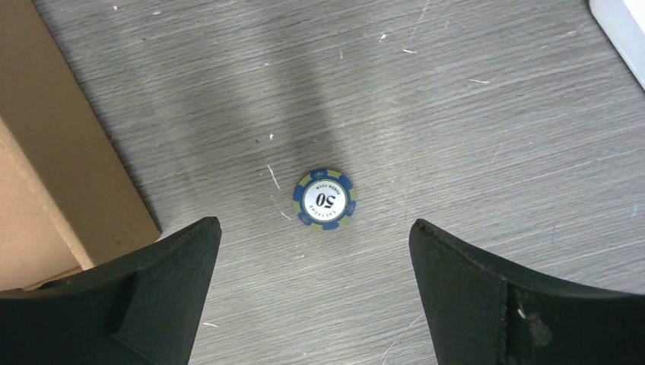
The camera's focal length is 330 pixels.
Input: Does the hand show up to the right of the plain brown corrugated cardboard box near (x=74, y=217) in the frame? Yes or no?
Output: Yes
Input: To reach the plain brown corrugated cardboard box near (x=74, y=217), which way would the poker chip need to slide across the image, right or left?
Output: Left
